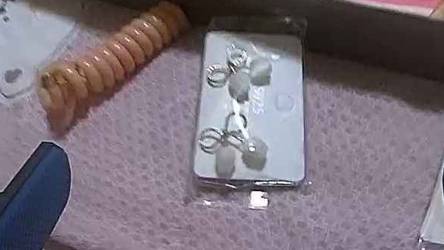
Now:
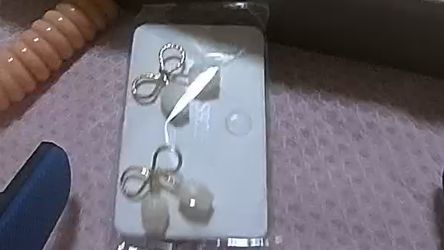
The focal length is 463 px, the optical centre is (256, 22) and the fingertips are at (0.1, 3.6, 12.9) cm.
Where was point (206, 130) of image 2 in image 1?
[261, 106]
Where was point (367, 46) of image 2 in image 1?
[376, 51]
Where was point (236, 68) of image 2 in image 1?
[282, 64]
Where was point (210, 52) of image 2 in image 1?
[263, 52]
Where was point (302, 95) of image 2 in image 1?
[328, 85]
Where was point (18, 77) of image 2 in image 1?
[113, 66]
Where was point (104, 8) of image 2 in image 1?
[179, 19]
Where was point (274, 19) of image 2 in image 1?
[309, 30]
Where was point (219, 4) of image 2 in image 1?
[269, 19]
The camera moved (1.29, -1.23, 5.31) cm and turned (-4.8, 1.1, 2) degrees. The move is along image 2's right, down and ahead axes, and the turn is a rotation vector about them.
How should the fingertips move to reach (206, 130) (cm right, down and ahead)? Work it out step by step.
Same point in image 1: (261, 106)
Lens distortion: small
Corrected for the turn = (261, 106) rotated by (4.8, -1.1, -2) degrees = (254, 66)
Parallax in y = 66 − 130 = -64 px
Pixels from centre = 66 − 22 = 44 px
Depth = (focal length × move down − pixels from centre × move ahead) / parallax = (463 × (-1.23) − 44 × 5.31) / (-64) = (-569.49 − 233.64) / (-64) = -803.13 / (-64) = 12.5 cm
Right of the camera = (x − centre x) × depth / focal length = (206 − 256) × 12.5 / 463 = -1.3 cm
Down from the camera = (y − centre y) × depth / focal length = (130 − 22) × 12.5 / 463 = 2.9 cm
Offset = (right, down, depth) − fingertips = (-1.3, 2.9, 12.5) − (0.1, 3.6, 12.9) = (-1.4, -0.7, -0.4) cm
Is that point where the fingertips would close? yes
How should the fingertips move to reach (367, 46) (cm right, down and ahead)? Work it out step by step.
Same point in image 1: (376, 51)
Lens distortion: small
Corrected for the turn = (376, 51) rotated by (4.8, -1.1, -2) degrees = (367, 8)
Parallax in y = 8 − 46 = -38 px
Pixels from centre = 8 − 22 = -14 px
Depth = (focal length × move down − pixels from centre × move ahead) / parallax = (463 × (-1.23) − (-14) × 5.31) / (-38) = (-569.49 − (-74.34)) / (-38) = -495.15 / (-38) = 13.0 cm
Right of the camera = (x − centre x) × depth / focal length = (367 − 256) × 13.0 / 463 = 3.1 cm
Down from the camera = (y − centre y) × depth / focal length = (46 − 22) × 13.0 / 463 = 0.7 cm
Offset = (right, down, depth) − fingertips = (3.1, 0.7, 13.0) − (0.1, 3.6, 12.9) = (3.0, -2.9, 0.1) cm
Is that point where the fingertips would close? no
